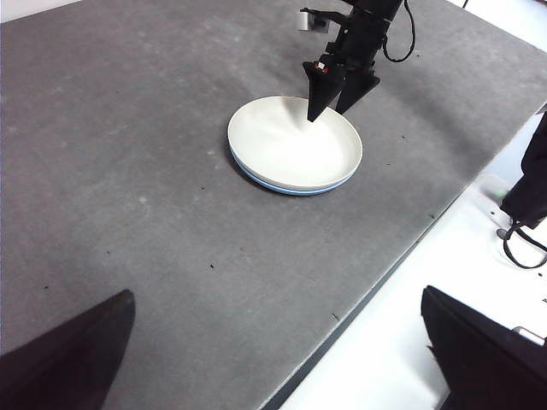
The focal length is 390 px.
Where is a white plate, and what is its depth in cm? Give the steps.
Location: (293, 153)
Edges: (231, 120), (356, 167)
Size in the image = sqrt((356 - 231)**2 + (167 - 120)**2) = 134 px
Real size ~ 20.0 cm
Distance from the camera = focal length * real size / size in the image = 390 * 20.0 / 134 = 58.2 cm
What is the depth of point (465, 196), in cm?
59.9
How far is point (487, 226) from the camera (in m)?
0.568
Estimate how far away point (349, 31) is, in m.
0.518
